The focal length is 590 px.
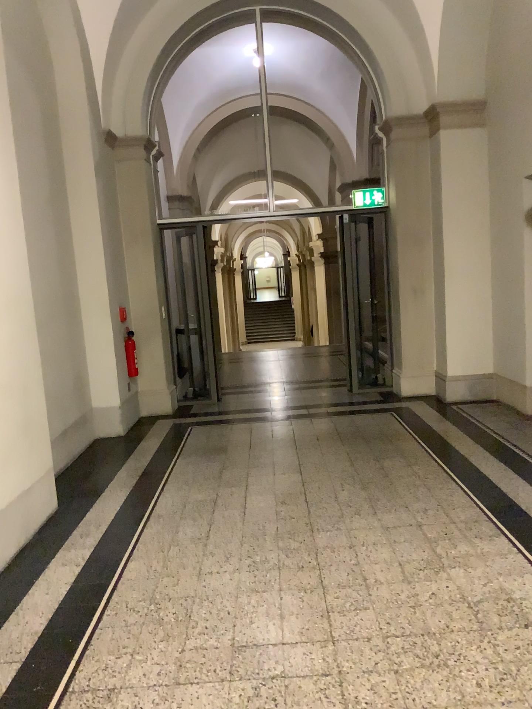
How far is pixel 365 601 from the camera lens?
8.58 feet

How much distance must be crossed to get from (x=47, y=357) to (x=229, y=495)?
6.21 ft

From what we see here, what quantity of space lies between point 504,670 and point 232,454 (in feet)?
9.83

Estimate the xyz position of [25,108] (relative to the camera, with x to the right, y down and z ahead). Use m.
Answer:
(-1.61, -1.60, 3.96)

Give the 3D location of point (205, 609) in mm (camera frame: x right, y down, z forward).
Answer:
(-267, 1172, 2633)

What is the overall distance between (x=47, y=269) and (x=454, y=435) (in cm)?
367

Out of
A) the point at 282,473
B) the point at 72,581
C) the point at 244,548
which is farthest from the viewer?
the point at 282,473

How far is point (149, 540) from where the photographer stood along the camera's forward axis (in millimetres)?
3369

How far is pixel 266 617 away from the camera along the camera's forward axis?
8.34ft

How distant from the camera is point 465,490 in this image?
12.2 feet

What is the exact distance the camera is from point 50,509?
12.7ft

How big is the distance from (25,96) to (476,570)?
13.1ft

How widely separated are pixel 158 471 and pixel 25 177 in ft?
7.60

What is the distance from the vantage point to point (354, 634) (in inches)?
93.7

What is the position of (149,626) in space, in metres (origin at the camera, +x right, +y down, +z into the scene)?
(-0.49, 1.20, 2.53)

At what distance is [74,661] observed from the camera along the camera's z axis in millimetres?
2312

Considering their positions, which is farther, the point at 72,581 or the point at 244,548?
the point at 244,548

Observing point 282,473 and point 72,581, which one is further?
point 282,473

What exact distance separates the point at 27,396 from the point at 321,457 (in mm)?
2248

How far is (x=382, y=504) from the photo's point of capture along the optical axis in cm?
365

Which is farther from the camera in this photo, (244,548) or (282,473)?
(282,473)

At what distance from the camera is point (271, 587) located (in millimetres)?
2789

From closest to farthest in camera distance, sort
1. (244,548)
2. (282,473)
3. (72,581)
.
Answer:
(72,581), (244,548), (282,473)
